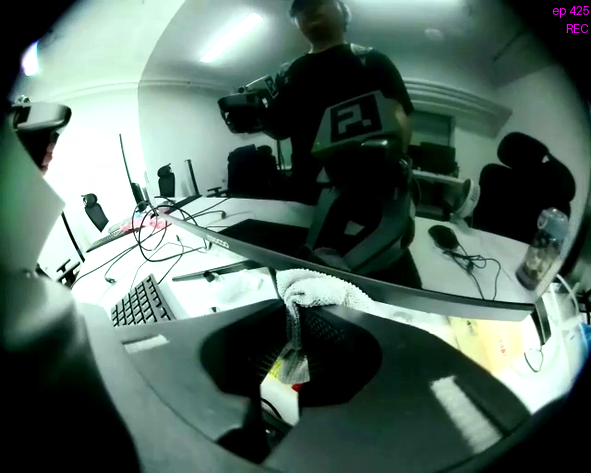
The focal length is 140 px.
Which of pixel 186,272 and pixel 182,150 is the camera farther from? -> Pixel 182,150.
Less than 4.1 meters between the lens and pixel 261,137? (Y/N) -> Y.
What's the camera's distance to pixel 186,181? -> About 2.44 meters.
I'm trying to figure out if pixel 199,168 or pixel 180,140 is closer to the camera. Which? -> Pixel 180,140.
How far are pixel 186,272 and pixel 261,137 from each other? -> About 3.33 meters.
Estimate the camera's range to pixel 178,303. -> About 0.19 meters.
